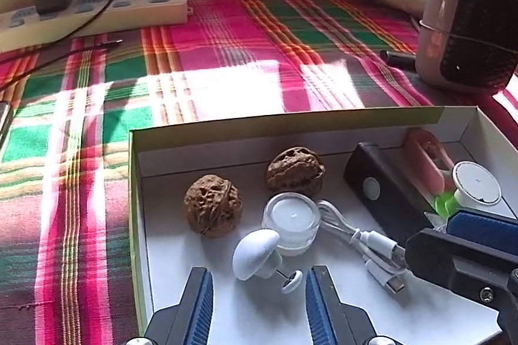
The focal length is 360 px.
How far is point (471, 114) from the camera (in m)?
0.235
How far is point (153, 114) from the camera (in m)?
0.243
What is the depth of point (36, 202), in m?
0.183
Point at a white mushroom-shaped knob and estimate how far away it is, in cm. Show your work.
Pixel: (256, 256)
Edges: (264, 277), (277, 233)
Apparent size = √((277 - 264)² + (277 - 233)²) = 46 px
Physical size ≈ 2.0 cm
Depth = focal length · physical size / apparent size = 360 · 2.0 / 46 = 15.7 cm
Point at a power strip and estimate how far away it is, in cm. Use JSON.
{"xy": [162, 4], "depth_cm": 33.7}
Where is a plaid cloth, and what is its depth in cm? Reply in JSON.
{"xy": [309, 44], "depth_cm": 34.8}
